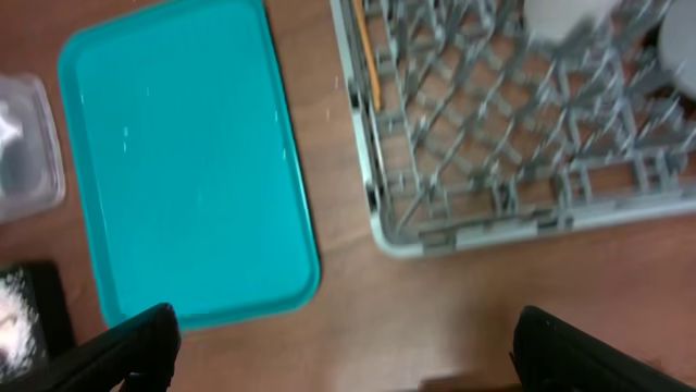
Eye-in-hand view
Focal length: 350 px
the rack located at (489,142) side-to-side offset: 6.2 inches to the right
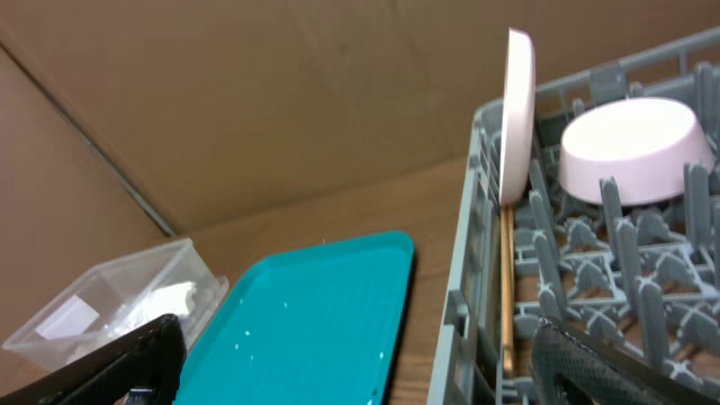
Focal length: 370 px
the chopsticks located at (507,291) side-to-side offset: 5.0 inches to the right
